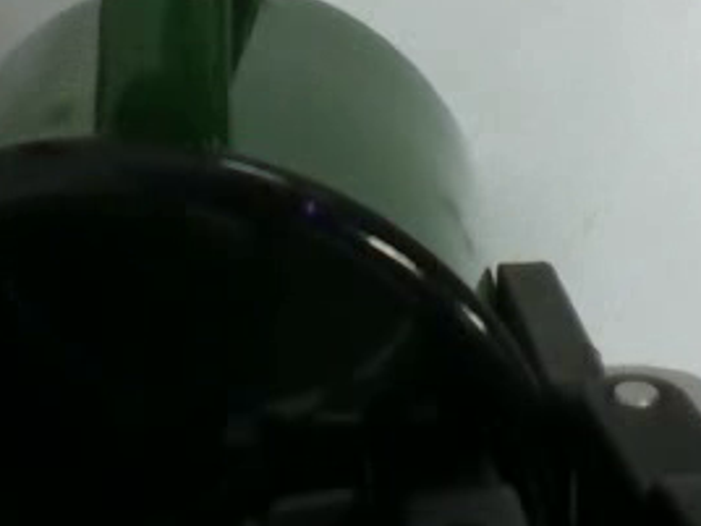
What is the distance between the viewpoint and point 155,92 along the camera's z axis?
145mm

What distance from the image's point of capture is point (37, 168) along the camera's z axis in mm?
141

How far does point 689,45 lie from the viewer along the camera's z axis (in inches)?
11.13

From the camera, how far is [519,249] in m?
0.288

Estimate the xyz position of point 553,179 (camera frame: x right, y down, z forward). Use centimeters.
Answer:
(3.6, -1.5, 28.6)

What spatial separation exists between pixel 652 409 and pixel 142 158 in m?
0.053

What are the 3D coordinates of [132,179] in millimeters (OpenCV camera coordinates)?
(-19, -7, 140)

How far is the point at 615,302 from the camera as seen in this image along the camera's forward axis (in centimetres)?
29.2

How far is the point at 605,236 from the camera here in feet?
0.948

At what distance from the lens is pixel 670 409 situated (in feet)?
0.498

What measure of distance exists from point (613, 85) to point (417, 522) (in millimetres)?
169

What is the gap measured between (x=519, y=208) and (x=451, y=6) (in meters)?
0.038

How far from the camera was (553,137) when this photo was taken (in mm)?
284

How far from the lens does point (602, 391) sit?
0.513ft

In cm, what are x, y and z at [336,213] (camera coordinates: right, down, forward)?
(-0.1, -0.5, 14.5)
